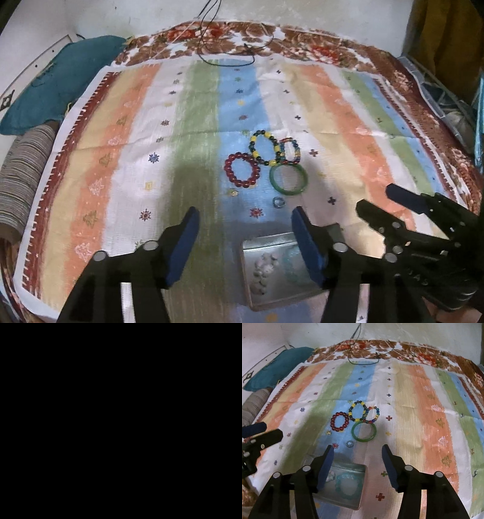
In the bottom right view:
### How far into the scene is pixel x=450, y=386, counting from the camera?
43.3 cm

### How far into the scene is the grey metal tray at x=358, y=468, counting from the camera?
21.4 cm

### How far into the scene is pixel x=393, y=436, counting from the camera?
29.5 cm

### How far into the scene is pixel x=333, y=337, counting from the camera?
76.0 cm

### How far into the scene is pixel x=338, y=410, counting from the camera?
37.9 cm

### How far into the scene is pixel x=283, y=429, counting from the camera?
33.9 cm

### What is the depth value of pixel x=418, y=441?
27.7 cm

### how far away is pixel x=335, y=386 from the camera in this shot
46.9 cm

